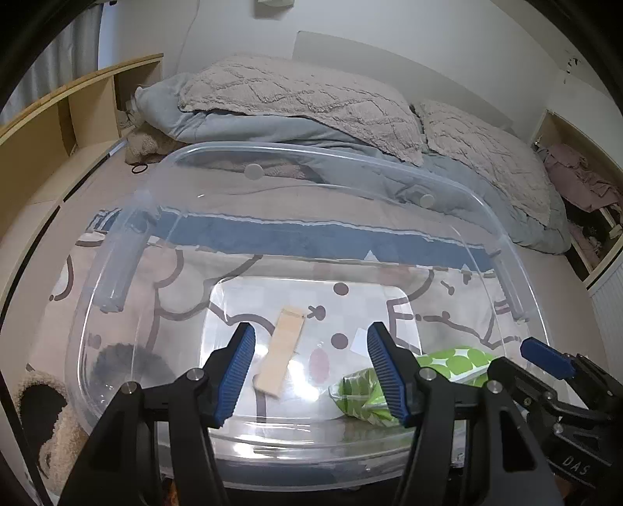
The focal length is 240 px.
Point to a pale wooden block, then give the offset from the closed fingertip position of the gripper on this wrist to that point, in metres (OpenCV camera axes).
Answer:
[283,352], offset (-0.031, 0.072, 0.152)

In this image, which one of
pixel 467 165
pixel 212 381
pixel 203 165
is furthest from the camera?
pixel 467 165

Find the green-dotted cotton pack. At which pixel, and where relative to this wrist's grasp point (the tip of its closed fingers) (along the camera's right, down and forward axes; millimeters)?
[448, 362], offset (110, 41, 24)

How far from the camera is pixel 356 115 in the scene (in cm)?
49.9

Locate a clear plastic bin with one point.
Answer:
(312, 156)

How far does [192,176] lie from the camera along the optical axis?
20.8 cm

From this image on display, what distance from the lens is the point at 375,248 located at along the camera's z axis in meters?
0.431

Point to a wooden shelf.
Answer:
[78,109]

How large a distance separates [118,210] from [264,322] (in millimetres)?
393

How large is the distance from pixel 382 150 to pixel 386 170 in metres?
0.379

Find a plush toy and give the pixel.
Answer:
(35,409)

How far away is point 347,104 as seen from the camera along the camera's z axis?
493 mm

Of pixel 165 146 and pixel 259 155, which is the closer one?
pixel 259 155

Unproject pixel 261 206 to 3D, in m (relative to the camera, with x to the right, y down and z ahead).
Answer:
(-0.095, -0.122, 0.467)

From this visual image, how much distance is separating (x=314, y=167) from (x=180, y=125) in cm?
43.5

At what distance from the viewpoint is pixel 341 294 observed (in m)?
0.362

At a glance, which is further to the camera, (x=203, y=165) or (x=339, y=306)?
(x=339, y=306)

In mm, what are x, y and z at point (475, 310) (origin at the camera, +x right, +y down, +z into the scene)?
(325, 85, 380)

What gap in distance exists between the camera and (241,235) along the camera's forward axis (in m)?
0.396

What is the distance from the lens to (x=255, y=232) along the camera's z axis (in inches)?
15.96

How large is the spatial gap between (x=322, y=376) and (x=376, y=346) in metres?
0.208

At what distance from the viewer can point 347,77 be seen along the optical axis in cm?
54.7
